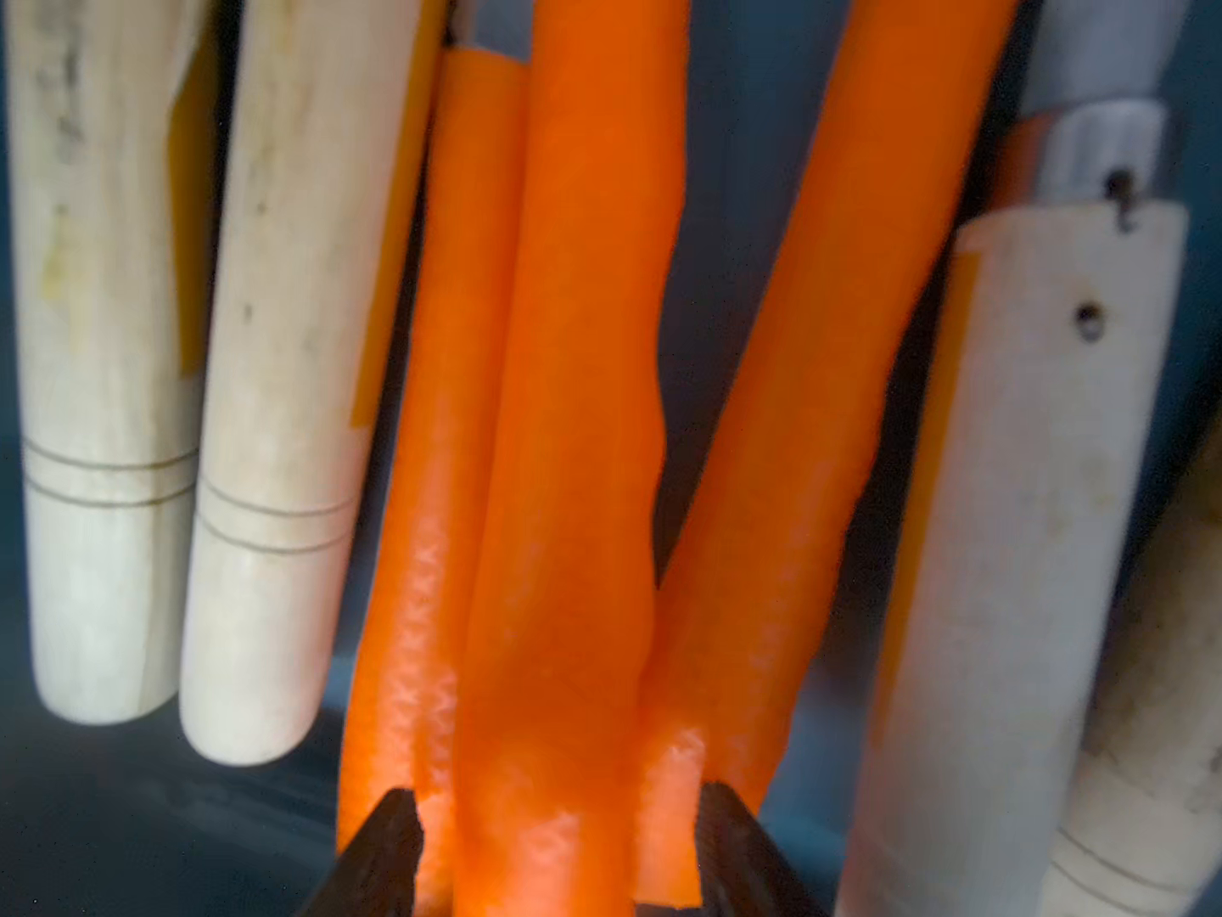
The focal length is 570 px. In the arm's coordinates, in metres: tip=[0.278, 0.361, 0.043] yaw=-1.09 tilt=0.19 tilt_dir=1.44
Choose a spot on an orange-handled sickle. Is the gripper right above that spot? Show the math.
Orange-handled sickle: at (782, 443)
Going straight down, the gripper lands at: (542, 827)
Offset right in the picture ≈ 0.031 m
Offset up in the picture ≈ 0.062 m
Picture right, in the arm's axes = (cos(yaw), sin(yaw)) = (cos(-1.09), sin(-1.09)) = (0.462, -0.887)
Picture up, in the arm's axes = (-sin(yaw), cos(yaw)) = (0.887, 0.462)
Move = offset right × picture right + offset up × picture up = 0.031 × (0.462, -0.887) + 0.062 × (0.887, 0.462) = (0.069, 0.001) m
Goal = tip + move = (0.278, 0.361) + (0.069, 0.001) = (0.347, 0.362) m
Length of the move = √(0.069² + 0.001²) = 0.069 m
Lined up (within 0.02 m)? 0.069 ≥ 0.02, so no
